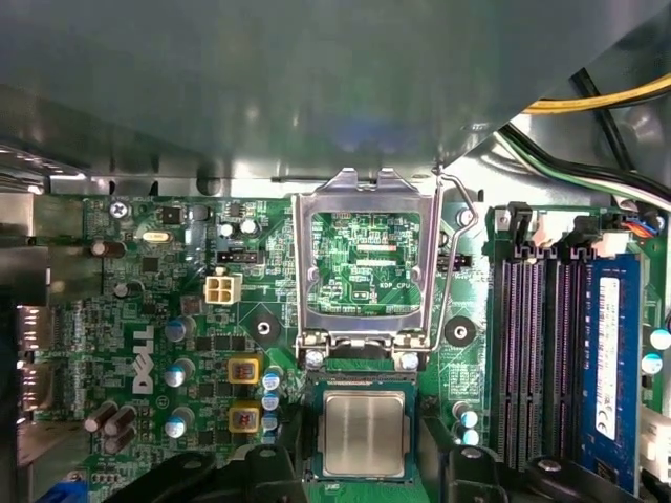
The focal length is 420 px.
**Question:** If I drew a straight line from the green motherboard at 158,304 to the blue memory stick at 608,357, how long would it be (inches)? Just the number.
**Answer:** 6.4

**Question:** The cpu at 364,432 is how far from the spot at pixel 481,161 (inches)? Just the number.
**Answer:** 4.5

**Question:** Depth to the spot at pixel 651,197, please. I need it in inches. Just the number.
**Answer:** 5.9

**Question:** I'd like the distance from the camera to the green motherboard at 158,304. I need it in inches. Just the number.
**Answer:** 6.2

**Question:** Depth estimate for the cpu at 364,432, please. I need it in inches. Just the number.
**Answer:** 6.0

